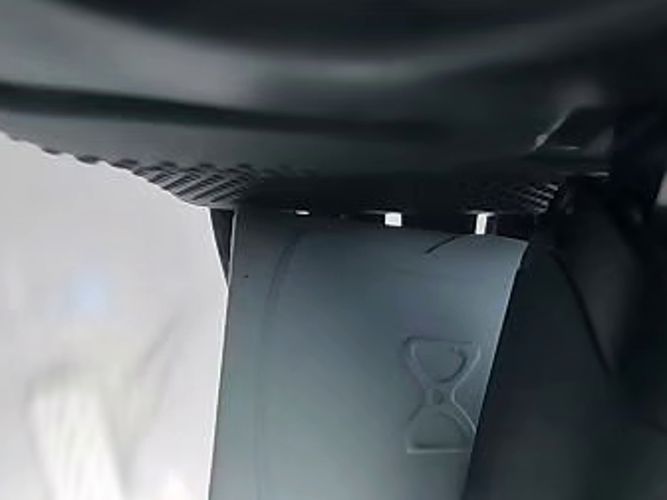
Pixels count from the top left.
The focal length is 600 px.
### Straight-line distance, point (x=110, y=441) to point (x=84, y=177)? I need it in cm. Format: JSON
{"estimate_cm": 31.2}

### Any idea how far point (x=580, y=145) is from point (x=511, y=181)? I need it in cm. Format: JSON
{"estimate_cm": 1.3}

### Say the depth of point (x=110, y=441). I need it in cm. Format: JSON
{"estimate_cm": 74.5}

### What distance separates point (x=84, y=177) from the camera? I need it in cm. Format: JSON
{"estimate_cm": 74.4}

### Does point (x=580, y=145) appear deeper in the image than point (x=394, y=379)? Format: JSON
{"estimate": false}

